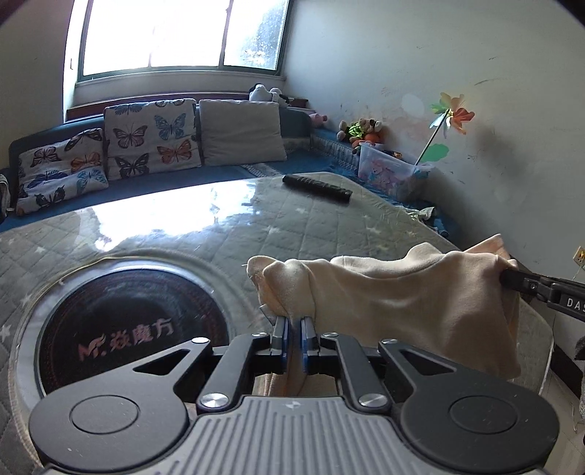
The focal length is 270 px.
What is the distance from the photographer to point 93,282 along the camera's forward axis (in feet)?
0.928

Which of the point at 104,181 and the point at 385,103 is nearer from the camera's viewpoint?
the point at 104,181

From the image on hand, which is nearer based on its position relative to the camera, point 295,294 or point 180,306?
point 295,294

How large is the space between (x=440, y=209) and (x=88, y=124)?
90.12 inches

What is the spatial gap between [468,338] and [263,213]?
39.6 cm

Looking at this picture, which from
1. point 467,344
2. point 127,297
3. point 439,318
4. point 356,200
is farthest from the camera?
point 356,200

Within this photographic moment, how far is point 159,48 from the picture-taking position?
1.710 meters

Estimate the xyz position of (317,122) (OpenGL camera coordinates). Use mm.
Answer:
(197, 1134, -2104)

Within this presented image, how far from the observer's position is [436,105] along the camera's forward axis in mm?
1244

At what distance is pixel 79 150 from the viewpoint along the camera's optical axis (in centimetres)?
113.3

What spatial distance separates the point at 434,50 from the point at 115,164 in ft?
6.971

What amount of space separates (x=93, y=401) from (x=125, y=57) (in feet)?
9.148

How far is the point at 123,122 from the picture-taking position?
1244mm

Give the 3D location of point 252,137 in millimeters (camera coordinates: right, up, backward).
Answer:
(-290, 829, -1745)

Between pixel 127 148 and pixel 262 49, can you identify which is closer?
pixel 127 148

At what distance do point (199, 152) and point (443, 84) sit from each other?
1.651 meters

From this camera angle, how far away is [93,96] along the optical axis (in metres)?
1.491

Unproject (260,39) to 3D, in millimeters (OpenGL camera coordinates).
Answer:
(-365, 2297, -2172)

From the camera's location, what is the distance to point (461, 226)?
1.462m

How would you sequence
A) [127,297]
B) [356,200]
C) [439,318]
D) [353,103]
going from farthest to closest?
[353,103] > [356,200] > [127,297] > [439,318]

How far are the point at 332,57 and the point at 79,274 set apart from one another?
247.3cm

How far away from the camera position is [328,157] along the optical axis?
77.77 inches

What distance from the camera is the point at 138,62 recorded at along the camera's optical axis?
167.5 cm
